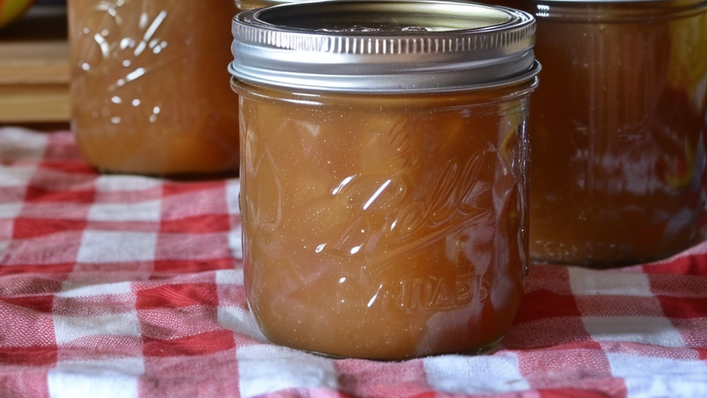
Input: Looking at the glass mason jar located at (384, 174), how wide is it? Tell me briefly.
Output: Looks like 70 millimeters.
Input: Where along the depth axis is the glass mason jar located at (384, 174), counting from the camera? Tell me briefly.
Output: About 475 millimeters.
